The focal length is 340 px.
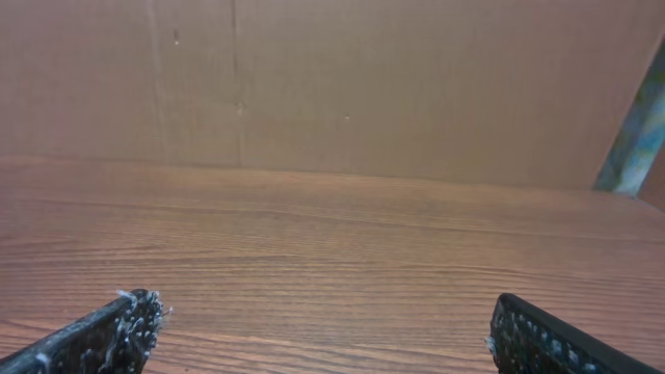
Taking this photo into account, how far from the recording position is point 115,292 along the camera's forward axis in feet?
1.11

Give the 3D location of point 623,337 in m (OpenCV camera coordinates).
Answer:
(0.281, 0.145, 0.320)

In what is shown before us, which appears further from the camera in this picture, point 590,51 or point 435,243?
point 590,51

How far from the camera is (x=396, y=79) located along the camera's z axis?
22.25 inches

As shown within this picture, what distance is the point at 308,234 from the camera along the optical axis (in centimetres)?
45.0

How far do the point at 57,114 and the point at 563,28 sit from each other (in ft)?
2.88

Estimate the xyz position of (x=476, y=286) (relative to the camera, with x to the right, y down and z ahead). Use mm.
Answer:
(163, 112, 373)

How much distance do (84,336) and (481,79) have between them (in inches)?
24.12

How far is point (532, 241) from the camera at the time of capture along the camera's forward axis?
18.14 inches

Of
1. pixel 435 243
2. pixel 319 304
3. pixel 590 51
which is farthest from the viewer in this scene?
pixel 590 51

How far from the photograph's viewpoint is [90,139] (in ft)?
2.07

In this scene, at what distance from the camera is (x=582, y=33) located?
1.712 feet

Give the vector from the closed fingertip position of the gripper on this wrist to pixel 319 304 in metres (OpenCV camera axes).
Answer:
(-0.010, 0.085, 0.243)

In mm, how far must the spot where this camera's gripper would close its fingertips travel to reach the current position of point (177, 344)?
256

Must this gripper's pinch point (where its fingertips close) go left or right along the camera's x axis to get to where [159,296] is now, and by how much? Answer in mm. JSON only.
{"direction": "left", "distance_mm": 171}

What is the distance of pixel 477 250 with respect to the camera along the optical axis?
0.43 m

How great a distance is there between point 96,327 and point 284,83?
54.6 cm

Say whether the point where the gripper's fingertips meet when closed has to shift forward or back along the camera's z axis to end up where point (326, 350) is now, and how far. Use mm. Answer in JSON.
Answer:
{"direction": "forward", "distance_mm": 196}

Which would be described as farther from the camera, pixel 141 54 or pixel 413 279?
pixel 141 54

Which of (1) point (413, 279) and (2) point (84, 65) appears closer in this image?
(1) point (413, 279)

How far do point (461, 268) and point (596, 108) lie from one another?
412mm

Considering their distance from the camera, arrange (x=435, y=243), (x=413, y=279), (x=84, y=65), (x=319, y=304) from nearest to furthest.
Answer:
(x=319, y=304)
(x=413, y=279)
(x=435, y=243)
(x=84, y=65)

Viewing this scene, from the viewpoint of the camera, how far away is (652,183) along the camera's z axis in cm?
58.9

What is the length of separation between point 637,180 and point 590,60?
9.83 inches

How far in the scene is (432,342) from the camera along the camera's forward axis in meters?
0.30

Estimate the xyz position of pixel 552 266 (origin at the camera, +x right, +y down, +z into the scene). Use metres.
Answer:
(0.275, 0.100, 0.412)

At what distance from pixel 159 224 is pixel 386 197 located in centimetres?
34.0
